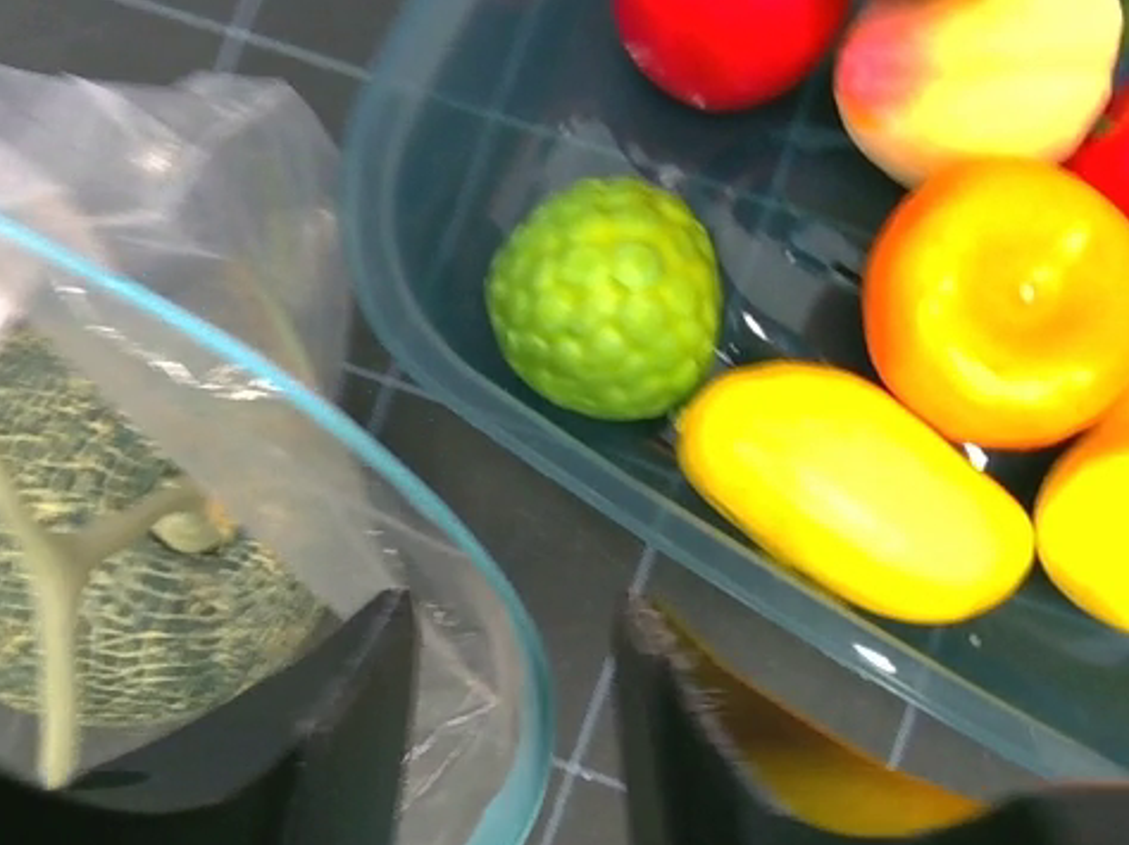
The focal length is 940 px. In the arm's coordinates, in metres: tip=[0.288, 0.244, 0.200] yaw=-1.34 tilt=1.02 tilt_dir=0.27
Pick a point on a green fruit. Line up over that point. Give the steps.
Green fruit: pixel (606, 279)
Spot straight below the gripper: (550, 626)
Gap right in the picture ≈ 0.019 m
Gap up in the picture ≈ 0.098 m
Picture right, in the arm's axes = (cos(yaw), sin(yaw)) = (cos(-1.34), sin(-1.34)) = (0.229, -0.973)
Picture up, in the arm's axes = (-sin(yaw), cos(yaw)) = (0.973, 0.229)
Move = gap right · picture right + gap up · picture up = 0.019 · (0.229, -0.973) + 0.098 · (0.973, 0.229) = (0.100, 0.004) m
New position = tip + move = (0.288, 0.244) + (0.100, 0.004) = (0.388, 0.248) m
Length of the move = √(0.100² + 0.004²) = 0.100 m
Lined up before moving (within 0.02 m)? 0.100 ≥ 0.02, so no
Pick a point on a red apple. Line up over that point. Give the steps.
Red apple: pixel (727, 17)
Spot straight below the gripper: (550, 626)
Gap right in the picture ≈ 0.057 m
Gap up in the picture ≈ 0.186 m
Picture right, in the arm's axes = (cos(yaw), sin(yaw)) = (cos(-1.34), sin(-1.34)) = (0.229, -0.973)
Picture up, in the arm's axes = (-sin(yaw), cos(yaw)) = (0.973, 0.229)
Move = gap right · picture right + gap up · picture up = 0.057 · (0.229, -0.973) + 0.186 · (0.973, 0.229) = (0.194, -0.013) m
New position = tip + move = (0.288, 0.244) + (0.194, -0.013) = (0.482, 0.231) m
Length of the move = √(0.194² + (-0.013)²) = 0.194 m
Lined up before moving (within 0.02 m)? 0.194 ≥ 0.02, so no
